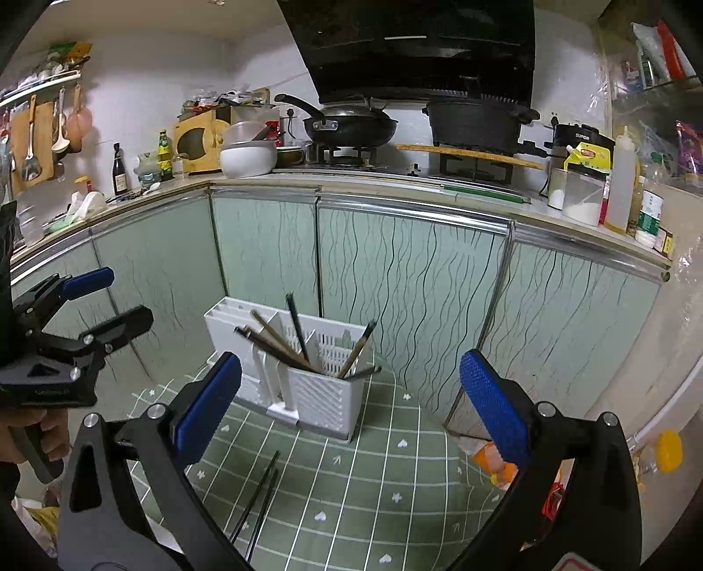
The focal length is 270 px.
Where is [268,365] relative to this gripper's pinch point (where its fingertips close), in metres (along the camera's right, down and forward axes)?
(-0.104, 0.072, 0.198)

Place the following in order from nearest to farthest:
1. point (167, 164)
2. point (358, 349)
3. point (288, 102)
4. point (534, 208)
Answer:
1. point (358, 349)
2. point (534, 208)
3. point (288, 102)
4. point (167, 164)

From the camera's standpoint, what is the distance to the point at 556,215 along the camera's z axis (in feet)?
1.363

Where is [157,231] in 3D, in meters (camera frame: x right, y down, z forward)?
(-0.586, -0.151, 0.669)

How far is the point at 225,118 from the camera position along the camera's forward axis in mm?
875

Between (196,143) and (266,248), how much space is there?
27.40 inches

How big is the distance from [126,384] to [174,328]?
0.279 metres

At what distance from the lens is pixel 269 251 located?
0.778 m

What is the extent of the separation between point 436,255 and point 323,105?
96.2cm

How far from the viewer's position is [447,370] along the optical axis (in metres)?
0.653

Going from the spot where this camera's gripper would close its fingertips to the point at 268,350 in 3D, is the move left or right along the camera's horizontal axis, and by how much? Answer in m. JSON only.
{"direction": "left", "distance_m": 0.090}

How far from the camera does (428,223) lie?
1.734ft

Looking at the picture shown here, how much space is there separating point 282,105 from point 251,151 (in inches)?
27.07

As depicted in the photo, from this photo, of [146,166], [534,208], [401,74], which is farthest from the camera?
[146,166]

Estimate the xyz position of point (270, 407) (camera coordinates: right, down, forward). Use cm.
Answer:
(-12.4, 20.0, 38.2)

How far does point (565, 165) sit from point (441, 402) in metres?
0.776

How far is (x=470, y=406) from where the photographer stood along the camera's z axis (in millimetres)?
653

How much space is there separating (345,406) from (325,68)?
1.157 meters

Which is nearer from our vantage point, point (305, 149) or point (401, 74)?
point (401, 74)

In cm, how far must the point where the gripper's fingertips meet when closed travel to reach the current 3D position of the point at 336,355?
26.5

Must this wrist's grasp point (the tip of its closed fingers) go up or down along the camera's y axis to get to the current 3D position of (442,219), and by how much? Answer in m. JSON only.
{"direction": "up", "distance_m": 0.159}

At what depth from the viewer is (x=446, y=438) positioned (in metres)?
0.371

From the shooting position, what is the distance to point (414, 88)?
2.714 feet

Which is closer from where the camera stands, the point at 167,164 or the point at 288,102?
the point at 288,102

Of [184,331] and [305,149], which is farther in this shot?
[305,149]

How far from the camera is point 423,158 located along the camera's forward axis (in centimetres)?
99.1

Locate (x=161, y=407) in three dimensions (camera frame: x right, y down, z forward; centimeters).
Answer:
(-5.9, 4.0, 6.3)
